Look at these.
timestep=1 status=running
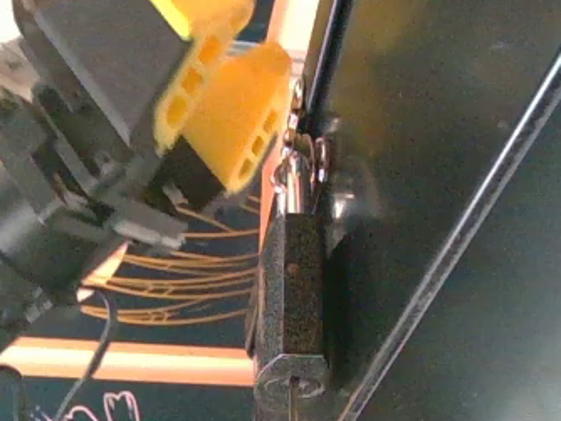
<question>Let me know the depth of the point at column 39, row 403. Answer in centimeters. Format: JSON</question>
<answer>{"estimate_cm": 72.1}</answer>
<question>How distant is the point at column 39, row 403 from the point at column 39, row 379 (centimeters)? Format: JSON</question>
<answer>{"estimate_cm": 2.6}</answer>
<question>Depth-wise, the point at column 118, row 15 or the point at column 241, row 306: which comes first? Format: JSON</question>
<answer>{"estimate": "point at column 118, row 15"}</answer>
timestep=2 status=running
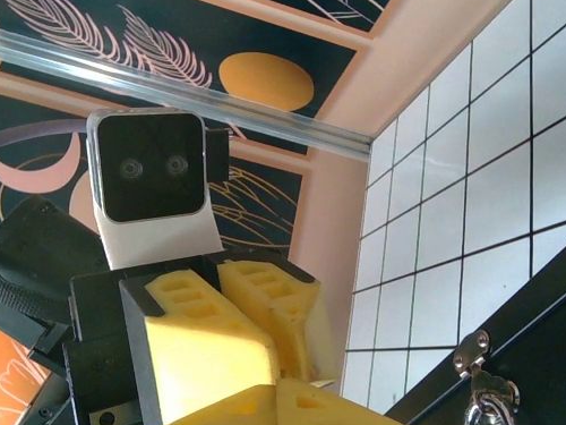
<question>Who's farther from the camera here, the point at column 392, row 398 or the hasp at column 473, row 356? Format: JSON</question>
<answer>{"estimate": "point at column 392, row 398"}</answer>
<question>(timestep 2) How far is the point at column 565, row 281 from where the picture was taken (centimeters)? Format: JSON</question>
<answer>{"estimate_cm": 14.4}</answer>
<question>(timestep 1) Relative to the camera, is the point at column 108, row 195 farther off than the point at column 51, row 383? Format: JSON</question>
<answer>{"estimate": false}</answer>
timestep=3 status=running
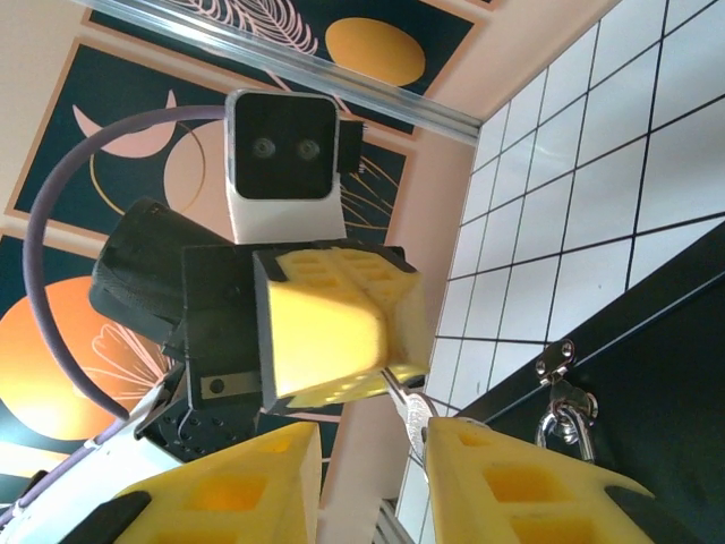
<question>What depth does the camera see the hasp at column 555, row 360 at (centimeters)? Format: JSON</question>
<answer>{"estimate_cm": 17.0}</answer>
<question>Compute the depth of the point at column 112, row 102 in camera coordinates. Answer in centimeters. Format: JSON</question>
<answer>{"estimate_cm": 76.6}</answer>
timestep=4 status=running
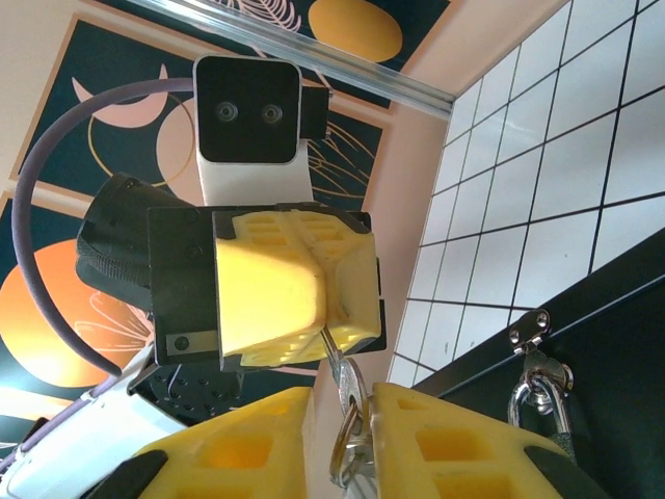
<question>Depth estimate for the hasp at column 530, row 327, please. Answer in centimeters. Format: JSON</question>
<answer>{"estimate_cm": 15.7}</answer>
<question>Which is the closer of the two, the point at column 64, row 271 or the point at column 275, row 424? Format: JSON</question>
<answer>{"estimate": "point at column 275, row 424"}</answer>
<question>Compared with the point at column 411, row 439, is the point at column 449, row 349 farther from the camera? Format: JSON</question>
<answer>{"estimate": true}</answer>
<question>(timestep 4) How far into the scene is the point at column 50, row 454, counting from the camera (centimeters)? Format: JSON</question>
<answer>{"estimate_cm": 31.0}</answer>
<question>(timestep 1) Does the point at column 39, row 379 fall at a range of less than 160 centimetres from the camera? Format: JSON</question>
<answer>{"estimate": true}</answer>
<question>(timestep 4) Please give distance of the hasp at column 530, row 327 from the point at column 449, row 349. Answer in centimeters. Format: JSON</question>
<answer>{"estimate_cm": 42.8}</answer>
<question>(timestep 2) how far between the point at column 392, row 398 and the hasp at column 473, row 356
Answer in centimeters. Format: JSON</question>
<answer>{"estimate_cm": 44.1}</answer>
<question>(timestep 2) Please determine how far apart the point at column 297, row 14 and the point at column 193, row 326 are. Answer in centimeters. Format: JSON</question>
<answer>{"estimate_cm": 64.8}</answer>
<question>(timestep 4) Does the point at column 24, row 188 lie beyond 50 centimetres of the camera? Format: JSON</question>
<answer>{"estimate": false}</answer>
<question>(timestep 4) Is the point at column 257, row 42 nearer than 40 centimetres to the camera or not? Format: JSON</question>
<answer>{"estimate": false}</answer>
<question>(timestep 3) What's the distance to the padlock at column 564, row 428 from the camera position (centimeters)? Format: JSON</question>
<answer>{"estimate_cm": 15.5}</answer>
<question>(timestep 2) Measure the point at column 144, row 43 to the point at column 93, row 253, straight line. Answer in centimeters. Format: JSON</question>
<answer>{"estimate_cm": 64.6}</answer>
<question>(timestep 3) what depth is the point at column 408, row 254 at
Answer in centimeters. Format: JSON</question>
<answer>{"estimate_cm": 84.8}</answer>
